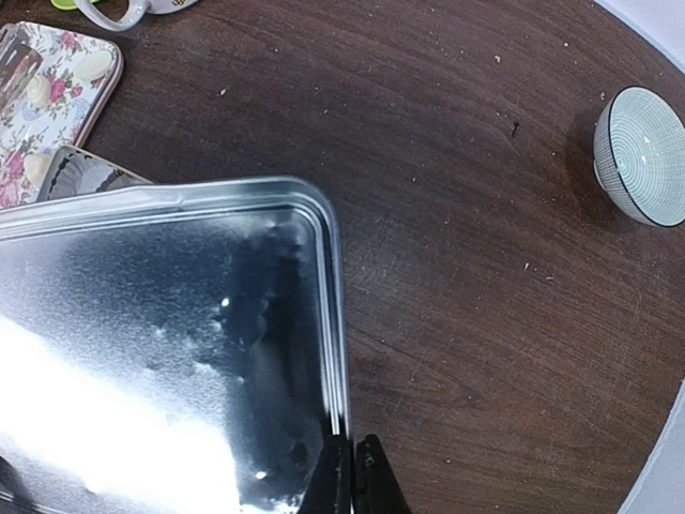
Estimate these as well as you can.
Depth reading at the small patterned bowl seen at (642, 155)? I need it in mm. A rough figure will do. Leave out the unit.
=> 237
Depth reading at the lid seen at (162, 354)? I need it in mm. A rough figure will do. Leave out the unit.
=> 98
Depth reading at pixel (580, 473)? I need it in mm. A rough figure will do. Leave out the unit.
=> 247
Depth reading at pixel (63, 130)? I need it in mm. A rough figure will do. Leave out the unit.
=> 238
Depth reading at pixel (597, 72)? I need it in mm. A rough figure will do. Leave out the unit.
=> 263
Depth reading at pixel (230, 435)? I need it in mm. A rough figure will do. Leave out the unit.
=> 95
